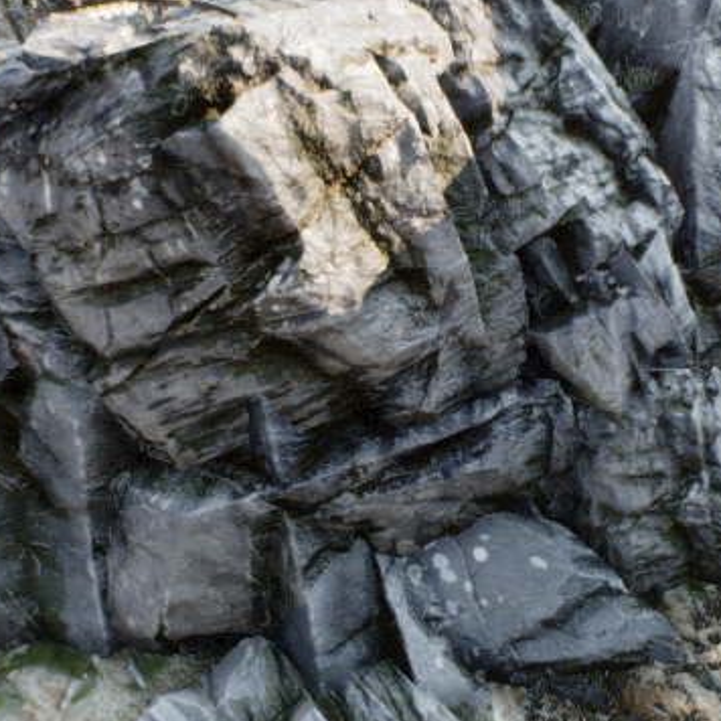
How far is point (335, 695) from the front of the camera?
786 centimetres

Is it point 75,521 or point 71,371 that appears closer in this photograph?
point 71,371

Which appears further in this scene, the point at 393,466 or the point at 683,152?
the point at 683,152

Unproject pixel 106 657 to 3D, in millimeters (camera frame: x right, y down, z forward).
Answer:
(-3378, 4034, 8829)

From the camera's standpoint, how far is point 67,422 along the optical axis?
7.49 metres

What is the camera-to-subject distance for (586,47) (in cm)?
875

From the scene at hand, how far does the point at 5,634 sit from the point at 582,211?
935 centimetres

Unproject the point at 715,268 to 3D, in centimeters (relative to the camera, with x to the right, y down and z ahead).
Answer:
(476, -121, 831)

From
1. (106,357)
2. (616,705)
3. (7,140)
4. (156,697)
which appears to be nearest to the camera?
(7,140)

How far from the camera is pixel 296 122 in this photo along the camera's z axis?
6.24 metres

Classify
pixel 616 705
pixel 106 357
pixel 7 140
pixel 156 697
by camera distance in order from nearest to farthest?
pixel 7 140 → pixel 106 357 → pixel 616 705 → pixel 156 697

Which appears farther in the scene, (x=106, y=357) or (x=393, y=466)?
(x=393, y=466)

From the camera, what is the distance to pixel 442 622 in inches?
324

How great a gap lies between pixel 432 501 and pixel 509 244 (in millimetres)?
3290

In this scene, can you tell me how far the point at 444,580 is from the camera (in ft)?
27.3

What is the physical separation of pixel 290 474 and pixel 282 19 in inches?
183

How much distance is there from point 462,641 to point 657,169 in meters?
6.68

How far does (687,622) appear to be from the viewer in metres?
7.98

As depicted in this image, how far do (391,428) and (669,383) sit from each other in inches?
139

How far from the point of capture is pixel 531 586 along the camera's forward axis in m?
8.07

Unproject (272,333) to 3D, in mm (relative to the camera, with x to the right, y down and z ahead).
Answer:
(-890, -254, 7022)

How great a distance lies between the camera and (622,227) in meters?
7.55

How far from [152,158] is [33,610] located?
6405 mm
